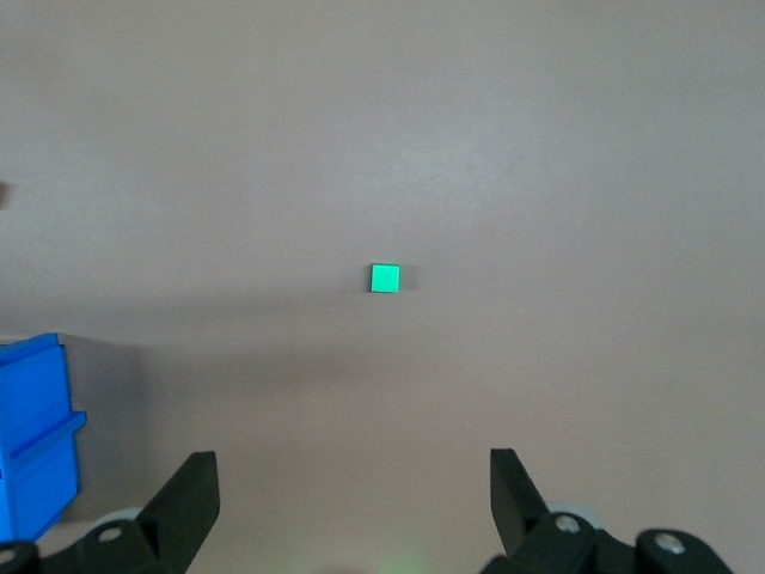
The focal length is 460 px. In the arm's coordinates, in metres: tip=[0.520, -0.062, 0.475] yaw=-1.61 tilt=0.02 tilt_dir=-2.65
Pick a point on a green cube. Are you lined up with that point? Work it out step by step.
Green cube: at (385, 279)
Where the gripper would land: (370, 289)
Gap right in the image ≈ 0.020 m
Gap up in the image ≈ 0.013 m
Image right, in the arm's axes = (cos(yaw), sin(yaw)) = (cos(-1.61), sin(-1.61)) = (-0.039, -0.999)
Image up, in the arm's axes = (-sin(yaw), cos(yaw)) = (0.999, -0.039)
Move = gap right × image right + gap up × image up = 0.020 × (-0.039, -0.999) + 0.013 × (0.999, -0.039) = (0.012, -0.020) m
Target = tip + move = (0.520, -0.062) + (0.012, -0.020) = (0.532, -0.082) m
Length of the move = √(0.012² + (-0.020)²) = 0.023 m
Lined up (within 0.02 m)? 0.023 ≥ 0.02, so no
